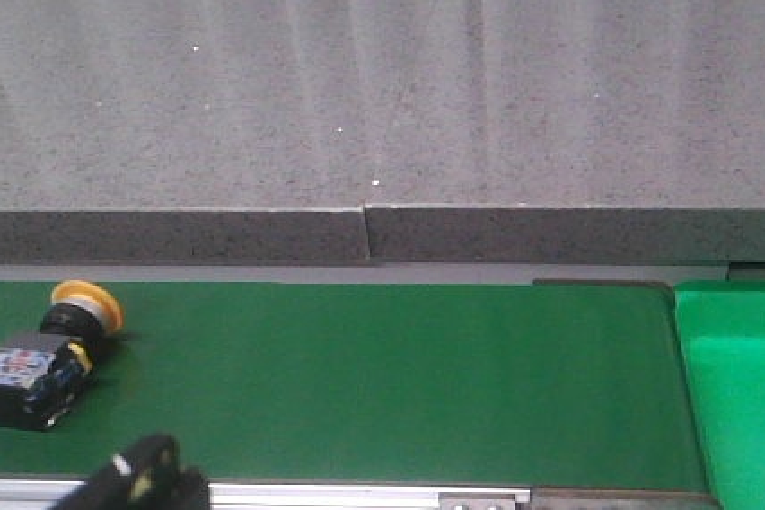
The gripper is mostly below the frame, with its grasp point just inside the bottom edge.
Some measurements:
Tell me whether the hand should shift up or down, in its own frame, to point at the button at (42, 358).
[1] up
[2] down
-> [2]
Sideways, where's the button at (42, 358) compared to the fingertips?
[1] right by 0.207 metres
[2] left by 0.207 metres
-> [2]
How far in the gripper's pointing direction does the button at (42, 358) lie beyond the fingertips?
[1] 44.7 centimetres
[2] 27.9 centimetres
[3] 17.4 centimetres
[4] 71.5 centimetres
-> [2]
